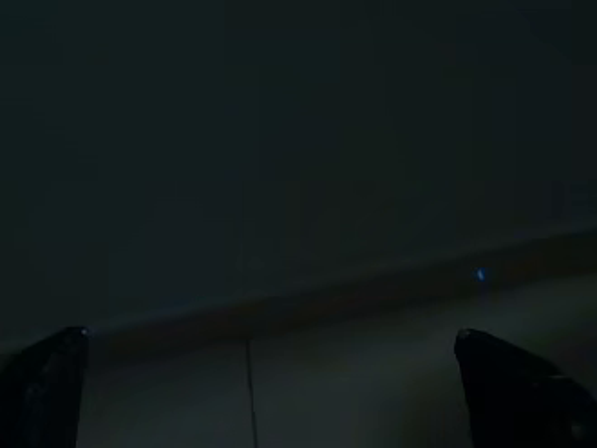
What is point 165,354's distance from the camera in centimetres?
88.7

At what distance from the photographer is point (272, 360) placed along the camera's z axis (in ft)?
2.803

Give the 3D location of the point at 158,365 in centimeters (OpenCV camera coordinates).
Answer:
(-17.4, 17.7, 88.4)

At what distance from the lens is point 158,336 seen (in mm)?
874

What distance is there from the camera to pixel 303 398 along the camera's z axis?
830mm

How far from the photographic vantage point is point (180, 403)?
33.74 inches

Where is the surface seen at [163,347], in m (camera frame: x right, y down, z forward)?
(-0.169, 0.155, 0.891)

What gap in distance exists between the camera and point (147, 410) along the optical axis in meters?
0.862

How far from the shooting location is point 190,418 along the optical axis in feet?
2.778

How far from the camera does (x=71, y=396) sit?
0.322ft

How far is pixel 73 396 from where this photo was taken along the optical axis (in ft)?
0.322
